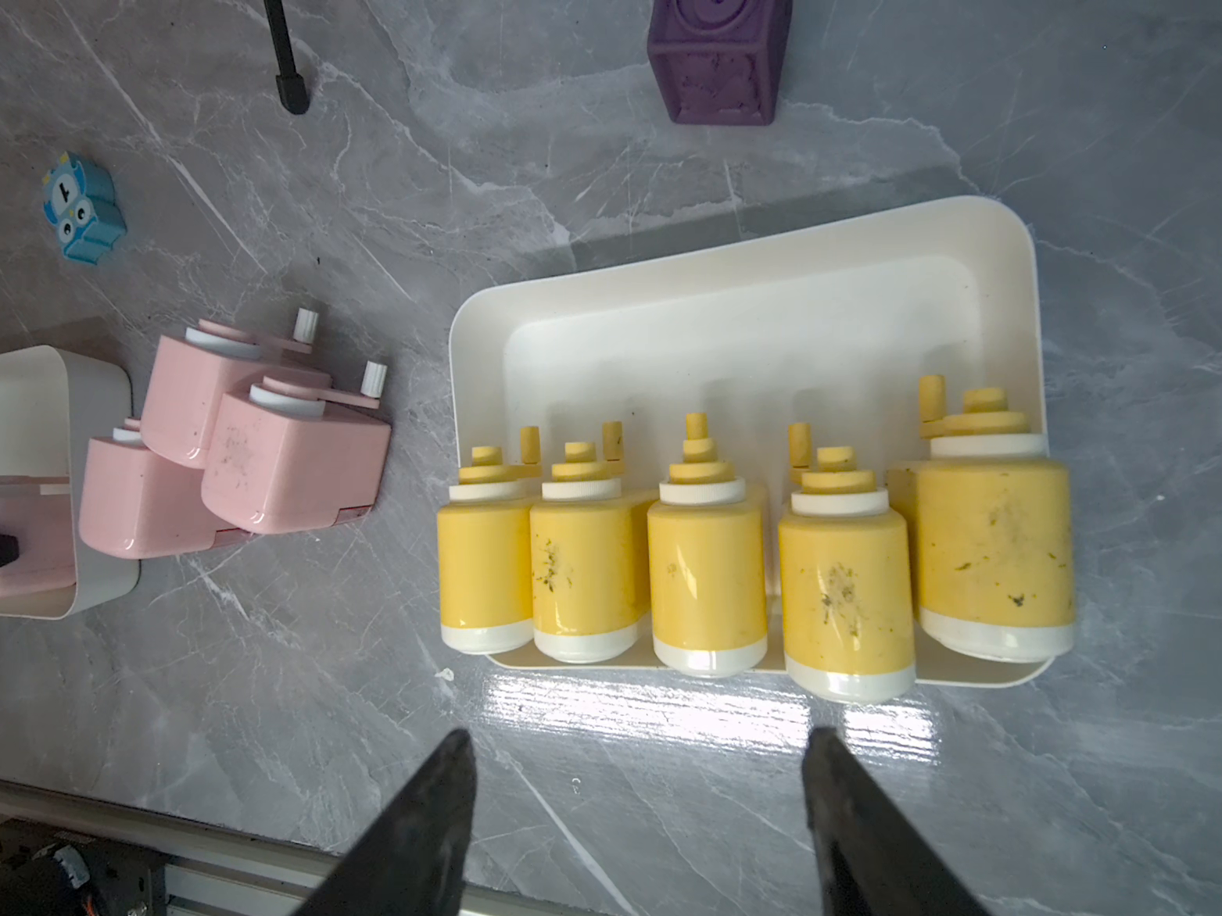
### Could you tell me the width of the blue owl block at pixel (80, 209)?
about 5.5 cm

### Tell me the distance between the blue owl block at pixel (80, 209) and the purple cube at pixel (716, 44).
about 49.8 cm

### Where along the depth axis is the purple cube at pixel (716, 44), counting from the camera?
about 23.0 cm

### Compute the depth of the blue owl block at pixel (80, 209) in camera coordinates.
about 40.5 cm

